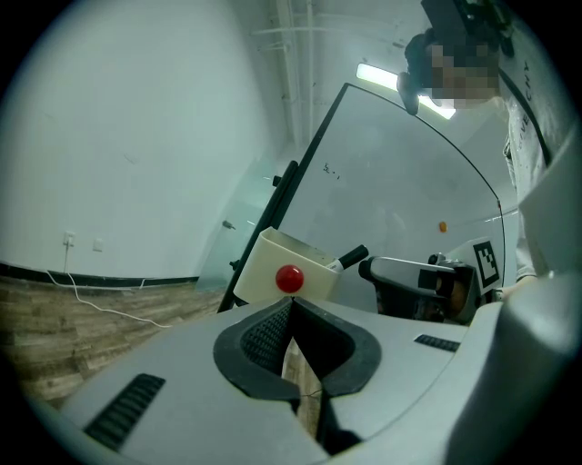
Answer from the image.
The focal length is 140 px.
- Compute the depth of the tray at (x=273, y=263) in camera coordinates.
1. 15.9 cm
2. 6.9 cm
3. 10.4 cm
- 1. 15.9 cm
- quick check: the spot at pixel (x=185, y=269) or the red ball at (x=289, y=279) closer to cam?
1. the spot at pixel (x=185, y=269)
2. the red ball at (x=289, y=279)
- 2. the red ball at (x=289, y=279)
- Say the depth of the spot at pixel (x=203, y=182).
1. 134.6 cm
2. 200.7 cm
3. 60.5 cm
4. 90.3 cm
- 1. 134.6 cm
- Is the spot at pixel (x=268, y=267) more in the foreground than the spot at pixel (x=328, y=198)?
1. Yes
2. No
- 1. Yes
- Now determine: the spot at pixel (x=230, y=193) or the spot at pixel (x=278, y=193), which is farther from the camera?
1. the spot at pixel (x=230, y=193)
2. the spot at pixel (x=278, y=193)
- 1. the spot at pixel (x=230, y=193)
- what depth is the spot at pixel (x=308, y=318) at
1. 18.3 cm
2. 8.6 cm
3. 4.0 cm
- 2. 8.6 cm
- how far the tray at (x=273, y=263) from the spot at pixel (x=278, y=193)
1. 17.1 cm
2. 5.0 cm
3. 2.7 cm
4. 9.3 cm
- 1. 17.1 cm
